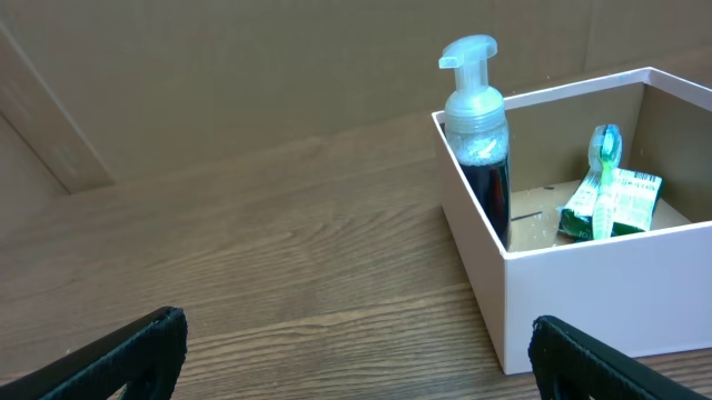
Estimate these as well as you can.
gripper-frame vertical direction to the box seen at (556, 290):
down
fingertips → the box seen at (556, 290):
5.1 inches
